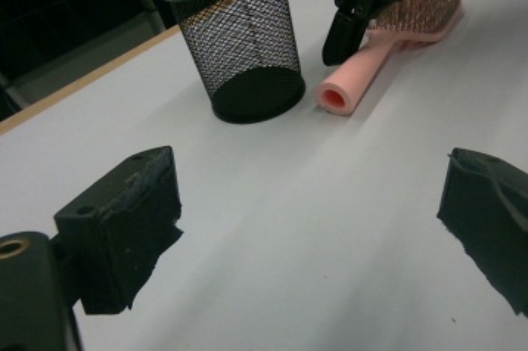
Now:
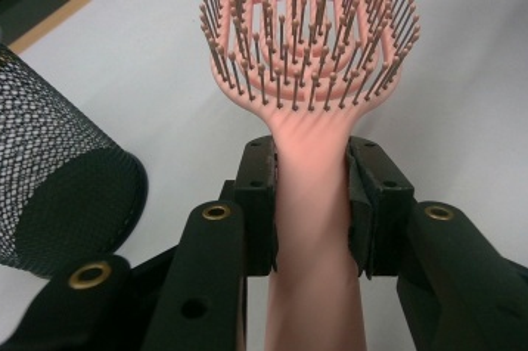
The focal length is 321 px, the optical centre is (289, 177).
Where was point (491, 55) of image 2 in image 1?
[506, 15]
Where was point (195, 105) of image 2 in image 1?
[318, 50]
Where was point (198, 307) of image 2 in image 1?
on the gripper
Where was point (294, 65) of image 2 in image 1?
out of view
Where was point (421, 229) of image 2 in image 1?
on the gripper
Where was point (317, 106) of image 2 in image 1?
out of view
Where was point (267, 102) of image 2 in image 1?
out of view
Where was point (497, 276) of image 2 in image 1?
on the gripper
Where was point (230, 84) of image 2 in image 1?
out of view
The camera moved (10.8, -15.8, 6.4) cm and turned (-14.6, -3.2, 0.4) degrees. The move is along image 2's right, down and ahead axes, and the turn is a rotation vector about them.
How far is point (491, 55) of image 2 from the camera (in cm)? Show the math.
In image 1: (506, 15)
Lens distortion: small
With the camera's turn undone = (506, 15) rotated by (14.6, 3.2, -0.4) degrees = (578, -120)
Shift in y = -120 − 55 = -175 px
Pixels from centre = -120 − 177 = -297 px
Depth = (focal length × move down − pixels from centre × move ahead) / shift = (321 × (-15.8) − (-297) × 6.4) / (-175) = (-5071.8 − (-1900.8)) / (-175) = -3171 / (-175) = 18.1 cm
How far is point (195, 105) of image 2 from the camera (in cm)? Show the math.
In image 1: (318, 50)
Lens distortion: small
With the camera's turn undone = (318, 50) rotated by (14.6, 3.2, -0.4) degrees = (341, -60)
Shift in y = -60 − 105 = -165 px
Pixels from centre = -60 − 177 = -237 px
Depth = (focal length × move down − pixels from centre × move ahead) / shift = (321 × (-15.8) − (-237) × 6.4) / (-165) = (-5071.8 − (-1516.8)) / (-165) = -3555 / (-165) = 21.5 cm
